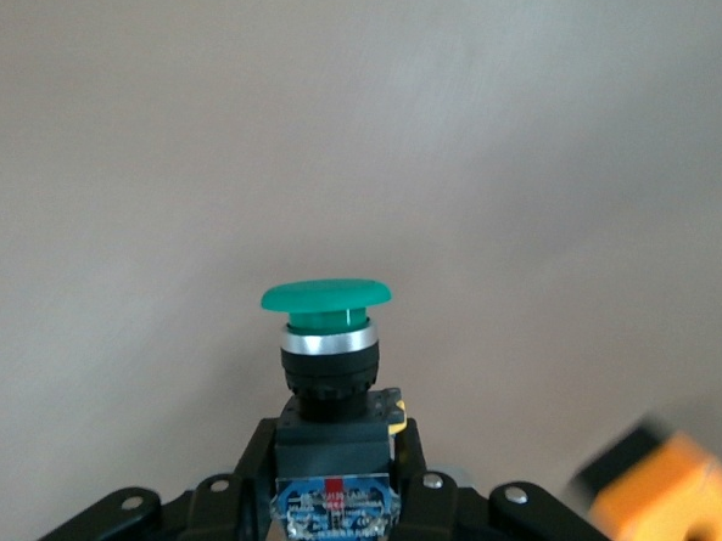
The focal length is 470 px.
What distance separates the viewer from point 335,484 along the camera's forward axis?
13.7 cm

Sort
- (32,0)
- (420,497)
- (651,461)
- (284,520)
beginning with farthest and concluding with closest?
(651,461), (32,0), (284,520), (420,497)

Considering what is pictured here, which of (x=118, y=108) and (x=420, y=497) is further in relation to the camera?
(x=118, y=108)

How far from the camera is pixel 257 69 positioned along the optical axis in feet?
0.971

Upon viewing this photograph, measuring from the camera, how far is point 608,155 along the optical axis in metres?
0.305

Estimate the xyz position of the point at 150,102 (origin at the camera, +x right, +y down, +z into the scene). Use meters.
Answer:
(-0.134, -0.107, 0.300)

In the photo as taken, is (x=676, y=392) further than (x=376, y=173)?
Yes

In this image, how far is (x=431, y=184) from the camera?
0.309 meters

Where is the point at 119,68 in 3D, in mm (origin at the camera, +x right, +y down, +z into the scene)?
(-151, -127, 296)

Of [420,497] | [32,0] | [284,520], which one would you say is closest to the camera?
[420,497]

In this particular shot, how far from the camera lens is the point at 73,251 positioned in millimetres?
317

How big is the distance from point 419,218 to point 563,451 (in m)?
0.205

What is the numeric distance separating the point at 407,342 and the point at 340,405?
0.622ft

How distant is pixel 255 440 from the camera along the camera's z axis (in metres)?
0.143

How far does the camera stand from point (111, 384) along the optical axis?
0.334 meters

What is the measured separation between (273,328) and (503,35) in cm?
24.2

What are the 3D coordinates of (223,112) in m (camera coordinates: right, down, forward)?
(-0.088, -0.101, 0.301)

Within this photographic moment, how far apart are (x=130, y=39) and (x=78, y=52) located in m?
0.034

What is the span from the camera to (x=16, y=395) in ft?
1.099

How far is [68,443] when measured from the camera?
0.342 meters

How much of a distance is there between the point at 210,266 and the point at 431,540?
264 millimetres

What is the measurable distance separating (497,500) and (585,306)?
25.2 centimetres

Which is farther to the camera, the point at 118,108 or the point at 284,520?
the point at 118,108
